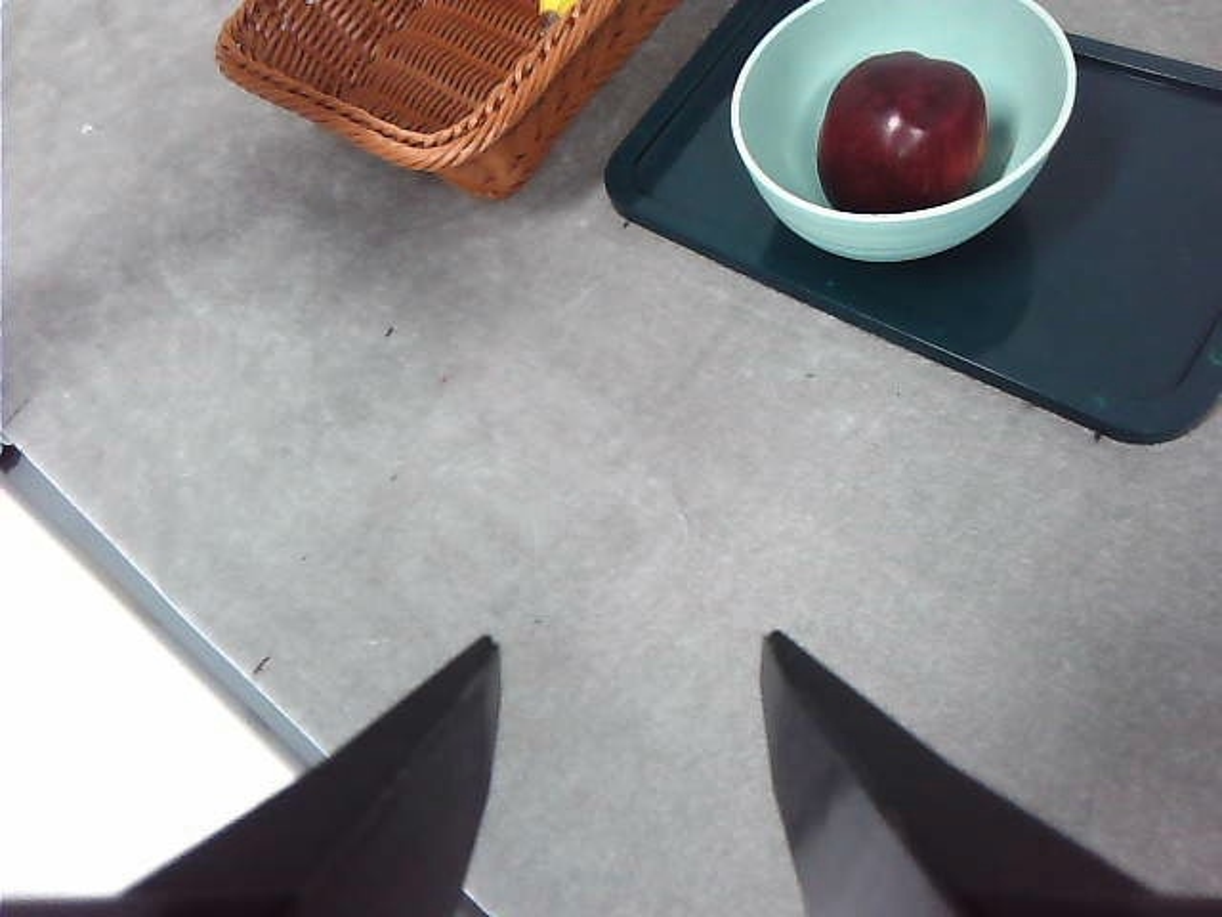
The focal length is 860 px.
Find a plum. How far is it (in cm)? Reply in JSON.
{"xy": [902, 130], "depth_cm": 30.9}
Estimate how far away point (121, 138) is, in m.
0.53
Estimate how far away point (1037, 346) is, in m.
0.32
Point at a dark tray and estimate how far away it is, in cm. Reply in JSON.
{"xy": [1070, 325], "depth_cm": 32.0}
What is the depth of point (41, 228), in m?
0.51
